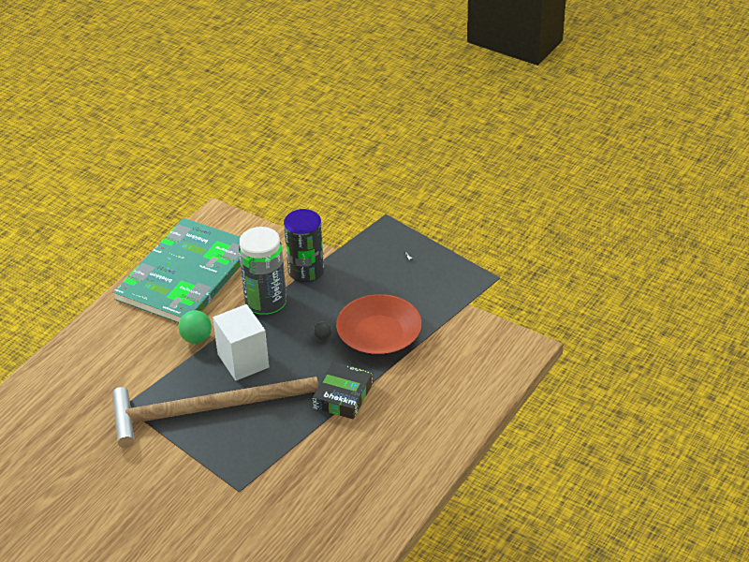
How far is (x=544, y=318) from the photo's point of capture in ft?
11.224

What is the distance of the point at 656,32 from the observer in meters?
4.316

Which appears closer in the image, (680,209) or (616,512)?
(616,512)

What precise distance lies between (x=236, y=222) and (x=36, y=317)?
945 mm

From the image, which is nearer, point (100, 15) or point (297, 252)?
point (297, 252)

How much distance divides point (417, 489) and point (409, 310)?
1.246 feet

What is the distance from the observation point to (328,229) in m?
3.683

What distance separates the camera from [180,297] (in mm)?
2548

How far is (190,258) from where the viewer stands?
2.623m

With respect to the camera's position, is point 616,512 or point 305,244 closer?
point 305,244

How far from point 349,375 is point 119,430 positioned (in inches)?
15.08

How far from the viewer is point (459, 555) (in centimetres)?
292.0

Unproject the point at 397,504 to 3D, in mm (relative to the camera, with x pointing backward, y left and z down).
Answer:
(-2218, -35, 343)

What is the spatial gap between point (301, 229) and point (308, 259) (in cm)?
6.8

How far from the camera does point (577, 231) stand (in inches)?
143.75

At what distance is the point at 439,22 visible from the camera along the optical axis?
4.382 meters

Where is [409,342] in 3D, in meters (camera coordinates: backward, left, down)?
(-2.440, -0.059, 0.103)
